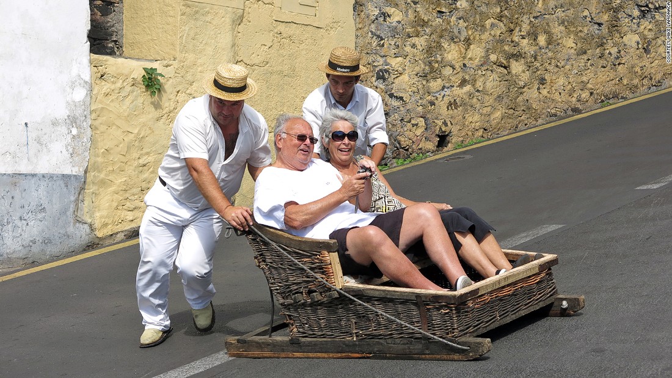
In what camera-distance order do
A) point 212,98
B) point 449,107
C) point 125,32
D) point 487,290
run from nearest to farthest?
1. point 487,290
2. point 212,98
3. point 125,32
4. point 449,107

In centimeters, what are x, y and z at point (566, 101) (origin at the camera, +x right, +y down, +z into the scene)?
(398, -151, 2716)

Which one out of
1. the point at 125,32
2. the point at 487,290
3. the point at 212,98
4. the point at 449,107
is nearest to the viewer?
the point at 487,290

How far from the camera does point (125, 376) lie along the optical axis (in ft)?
30.3

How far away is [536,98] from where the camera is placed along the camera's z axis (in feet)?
87.3

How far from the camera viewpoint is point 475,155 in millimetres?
22984

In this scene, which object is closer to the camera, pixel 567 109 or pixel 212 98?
pixel 212 98

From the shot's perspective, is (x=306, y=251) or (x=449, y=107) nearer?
(x=306, y=251)

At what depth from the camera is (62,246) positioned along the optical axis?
16.3m

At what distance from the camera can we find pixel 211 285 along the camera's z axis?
1073 centimetres

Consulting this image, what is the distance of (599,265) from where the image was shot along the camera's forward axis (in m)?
11.7

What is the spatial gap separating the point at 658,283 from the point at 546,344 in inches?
80.4

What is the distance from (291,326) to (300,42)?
41.6 ft

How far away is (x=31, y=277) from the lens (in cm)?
1465

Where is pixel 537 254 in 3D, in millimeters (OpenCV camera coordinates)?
(1214, 397, 9430)

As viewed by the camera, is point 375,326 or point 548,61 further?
point 548,61

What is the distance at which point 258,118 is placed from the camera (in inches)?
432

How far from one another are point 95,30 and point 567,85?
35.5 feet

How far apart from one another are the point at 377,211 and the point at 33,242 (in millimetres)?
6075

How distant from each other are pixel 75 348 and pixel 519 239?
16.4 ft

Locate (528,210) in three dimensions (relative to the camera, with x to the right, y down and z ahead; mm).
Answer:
(1991, 222, 16250)

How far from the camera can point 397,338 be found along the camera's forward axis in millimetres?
8594

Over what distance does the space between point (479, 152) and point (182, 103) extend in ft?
20.1
